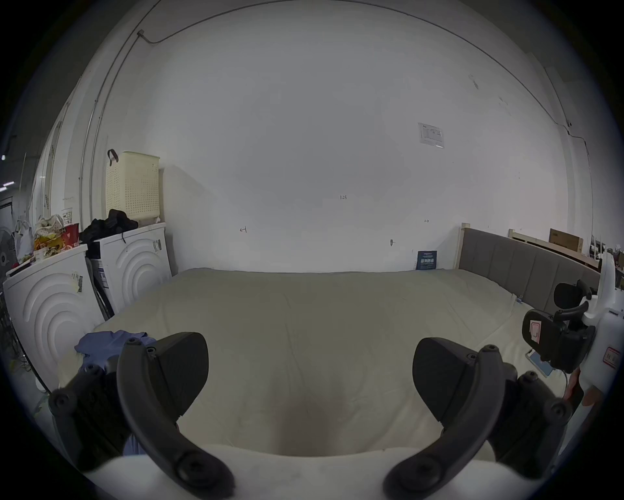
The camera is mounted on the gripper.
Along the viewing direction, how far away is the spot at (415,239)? I'd estimate 45.3 in.
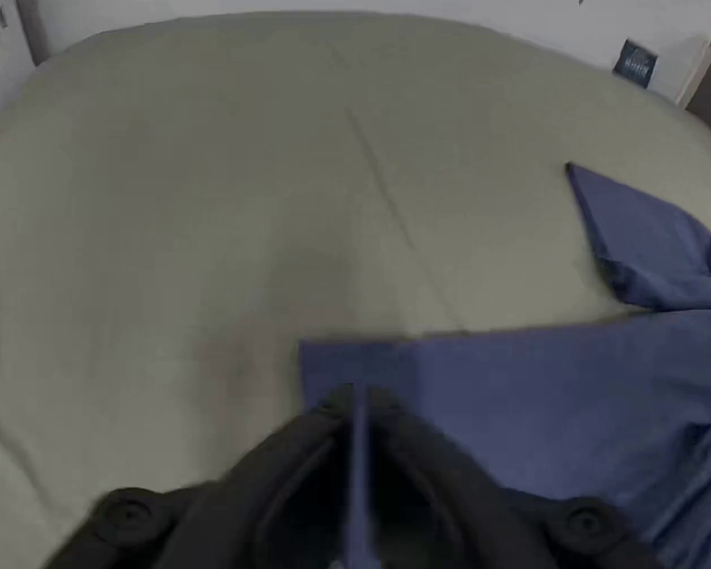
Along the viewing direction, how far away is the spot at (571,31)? I'd estimate 22.2 in.
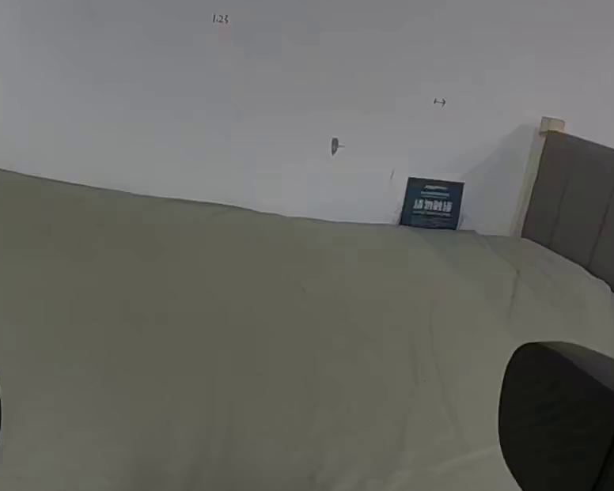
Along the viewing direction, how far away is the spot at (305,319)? I'd estimate 27.4 in.
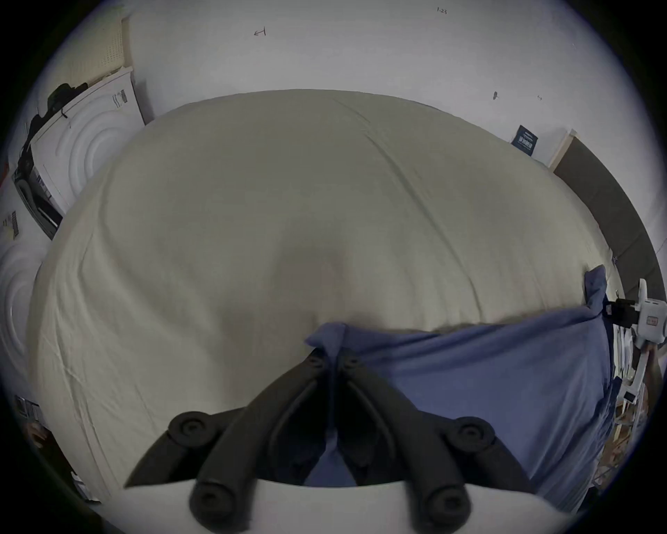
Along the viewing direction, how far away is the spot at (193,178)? I'd estimate 7.2 in.
